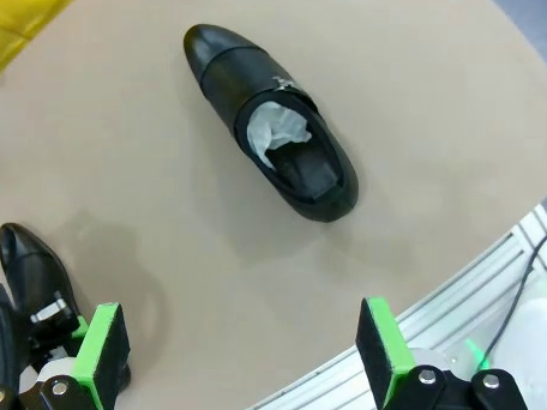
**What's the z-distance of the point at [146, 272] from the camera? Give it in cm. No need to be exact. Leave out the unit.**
50

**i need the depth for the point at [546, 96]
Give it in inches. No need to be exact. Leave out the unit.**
17

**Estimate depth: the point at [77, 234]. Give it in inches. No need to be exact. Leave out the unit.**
20

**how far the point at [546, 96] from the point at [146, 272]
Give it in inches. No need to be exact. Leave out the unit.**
20

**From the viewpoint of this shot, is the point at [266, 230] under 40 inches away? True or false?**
True

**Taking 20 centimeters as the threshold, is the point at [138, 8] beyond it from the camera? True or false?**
True

